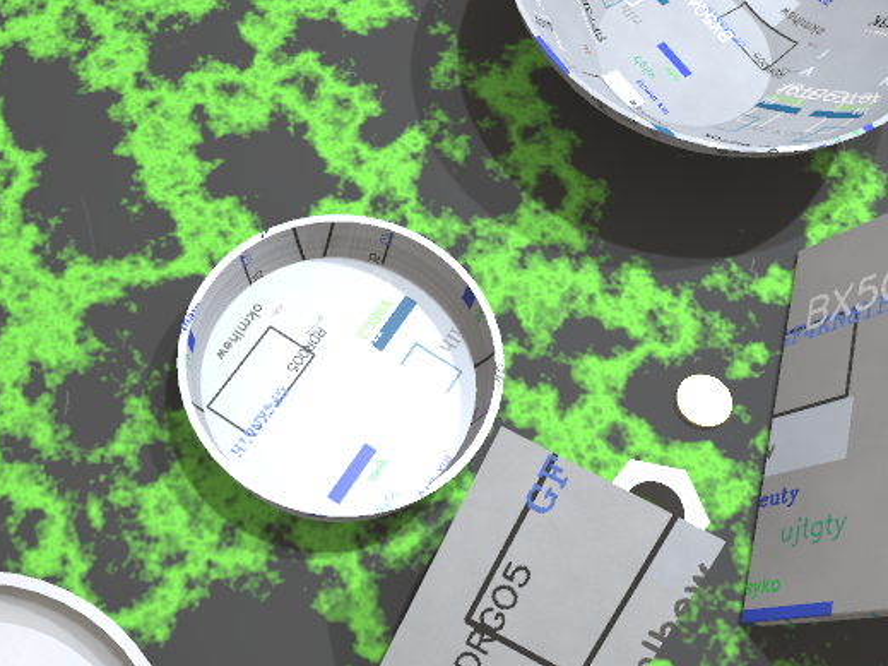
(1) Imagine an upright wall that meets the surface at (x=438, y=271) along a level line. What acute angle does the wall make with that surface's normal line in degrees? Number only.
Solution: 79
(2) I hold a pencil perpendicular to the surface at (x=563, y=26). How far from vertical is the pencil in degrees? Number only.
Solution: 45
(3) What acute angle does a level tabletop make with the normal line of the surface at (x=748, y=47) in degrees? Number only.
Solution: 90
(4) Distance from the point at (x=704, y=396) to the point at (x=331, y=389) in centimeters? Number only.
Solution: 13.2
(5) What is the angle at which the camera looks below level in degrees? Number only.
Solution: 65
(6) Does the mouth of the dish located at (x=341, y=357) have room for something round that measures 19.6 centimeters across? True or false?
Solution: False
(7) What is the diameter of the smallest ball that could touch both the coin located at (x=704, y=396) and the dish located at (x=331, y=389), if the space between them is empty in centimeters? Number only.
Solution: 6.7
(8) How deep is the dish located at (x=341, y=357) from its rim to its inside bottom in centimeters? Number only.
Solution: 2.0
